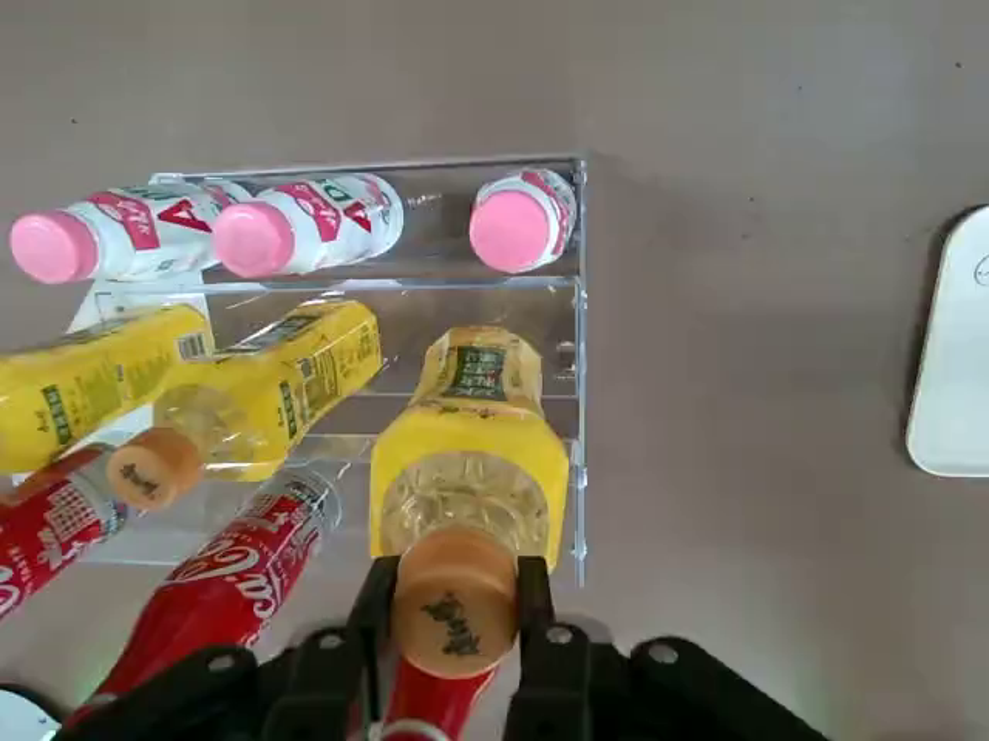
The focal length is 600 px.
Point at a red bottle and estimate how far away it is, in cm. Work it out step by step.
Location: (59, 513)
Edge pixels: (19, 487), (75, 559)
Apparent size = sqrt((75 - 19)**2 + (559 - 487)**2) = 91 px
True size ~ 4.4 cm
Depth = focal length * true size / apparent size = 600 * 4.4 / 91 = 29.0 cm
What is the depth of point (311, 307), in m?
0.403
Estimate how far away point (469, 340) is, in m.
0.282
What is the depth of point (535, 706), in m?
0.083
